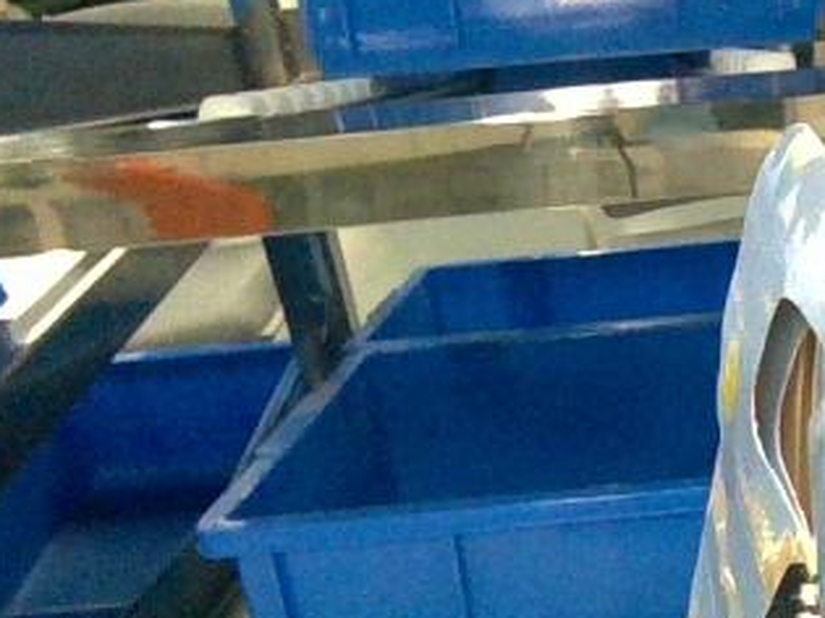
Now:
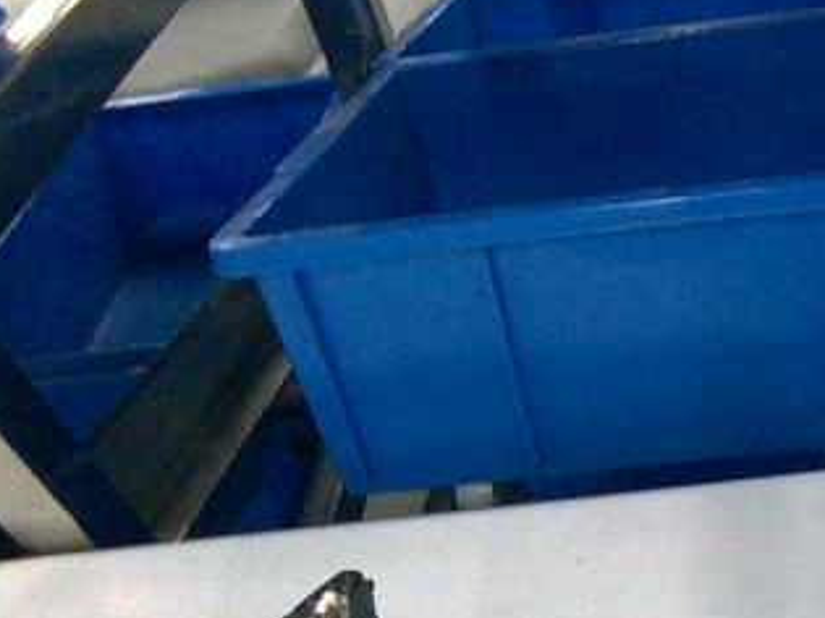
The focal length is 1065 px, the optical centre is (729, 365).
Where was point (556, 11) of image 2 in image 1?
[510, 297]
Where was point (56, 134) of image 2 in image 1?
[47, 413]
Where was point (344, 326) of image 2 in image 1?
[314, 603]
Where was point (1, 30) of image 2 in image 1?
[6, 312]
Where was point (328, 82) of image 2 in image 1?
[287, 348]
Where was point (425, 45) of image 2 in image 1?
[392, 329]
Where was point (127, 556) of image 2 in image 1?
out of view
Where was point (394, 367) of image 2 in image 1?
out of view
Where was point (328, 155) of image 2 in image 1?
[304, 438]
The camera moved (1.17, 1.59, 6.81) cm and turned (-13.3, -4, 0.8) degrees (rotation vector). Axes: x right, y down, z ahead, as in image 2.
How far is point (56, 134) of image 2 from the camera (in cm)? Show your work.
Same point in image 1: (47, 413)
Lens distortion: too large to triangulate
Depth ≈ 64.3 cm
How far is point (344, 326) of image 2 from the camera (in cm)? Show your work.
Same point in image 1: (314, 603)
Lens distortion: small
Corrected for the turn = (314, 603) rotated by (13.3, 4, -0.8) degrees = (408, 354)
Parallax in x = 408 - 344 = 64 px
Pixels from centre = 408 - 729 = -321 px
Depth = (focal length · move right - pixels from centre · move ahead) / parallax = (1065 · 1.17 - (-321) · 6.81) / 64 = (1246.05 - (-2186.01)) / 64 = 3432.06 / 64 = 53.6 cm
